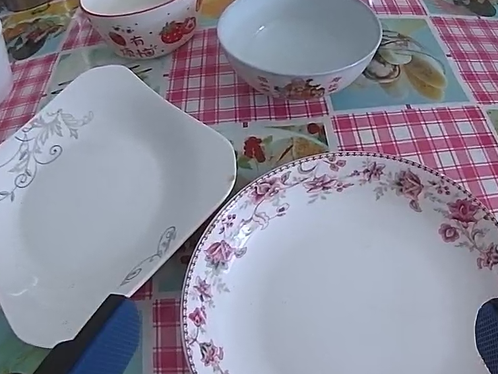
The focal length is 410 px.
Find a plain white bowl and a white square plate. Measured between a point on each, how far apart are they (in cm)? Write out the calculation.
Plain white bowl: pixel (298, 42), depth ≈ 29.9 cm
White square plate: pixel (78, 207), depth ≈ 23.8 cm
Difference in the image plane ≈ 18.9 cm
Depth difference = 29.9 - 23.8 = 6.1 cm
Straight-line distance = √(difference in the image plane² + depth difference²) = √(18.9² + 6.1²) = 19.9 cm
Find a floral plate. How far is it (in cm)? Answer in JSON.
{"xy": [335, 290], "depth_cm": 21.8}
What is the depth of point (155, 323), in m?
0.206
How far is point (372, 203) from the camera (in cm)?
24.4
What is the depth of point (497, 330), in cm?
8.8
